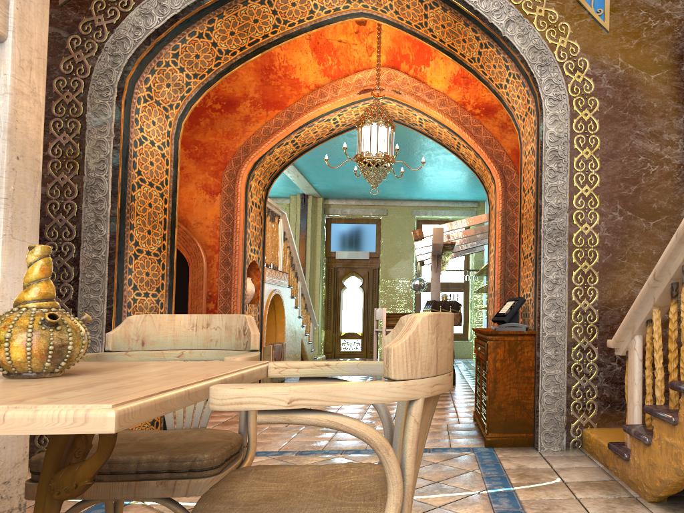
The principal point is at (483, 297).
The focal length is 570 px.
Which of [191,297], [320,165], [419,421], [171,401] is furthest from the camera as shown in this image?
[320,165]

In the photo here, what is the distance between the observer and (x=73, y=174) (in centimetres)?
473

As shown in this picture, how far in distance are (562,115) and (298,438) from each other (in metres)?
3.83

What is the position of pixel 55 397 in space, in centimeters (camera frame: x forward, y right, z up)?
(108, -80, -19)

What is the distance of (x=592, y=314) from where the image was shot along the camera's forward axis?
5101mm

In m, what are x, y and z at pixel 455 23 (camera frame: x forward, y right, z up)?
(5.44, -0.27, 2.61)

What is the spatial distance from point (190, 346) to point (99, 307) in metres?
2.67

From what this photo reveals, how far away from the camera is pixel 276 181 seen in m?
13.7

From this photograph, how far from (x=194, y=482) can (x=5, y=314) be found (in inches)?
34.1

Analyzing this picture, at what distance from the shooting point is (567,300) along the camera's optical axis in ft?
16.4

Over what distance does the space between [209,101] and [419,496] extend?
683 centimetres

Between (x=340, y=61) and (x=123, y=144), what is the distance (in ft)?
12.6

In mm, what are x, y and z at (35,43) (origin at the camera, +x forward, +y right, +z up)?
(2880, -2267, 1287)

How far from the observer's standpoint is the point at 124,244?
16.0 ft

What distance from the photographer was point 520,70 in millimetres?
5244

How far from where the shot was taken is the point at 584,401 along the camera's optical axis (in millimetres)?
5051

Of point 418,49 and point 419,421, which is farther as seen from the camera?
point 418,49

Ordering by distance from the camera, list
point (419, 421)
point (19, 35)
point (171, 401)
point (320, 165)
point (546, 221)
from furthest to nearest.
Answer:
point (320, 165)
point (546, 221)
point (19, 35)
point (419, 421)
point (171, 401)

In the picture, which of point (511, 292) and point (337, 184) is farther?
point (337, 184)

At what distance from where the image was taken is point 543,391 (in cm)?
494

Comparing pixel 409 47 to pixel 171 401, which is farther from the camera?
pixel 409 47

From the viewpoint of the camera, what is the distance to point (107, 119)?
15.4 feet

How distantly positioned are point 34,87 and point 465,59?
4022mm
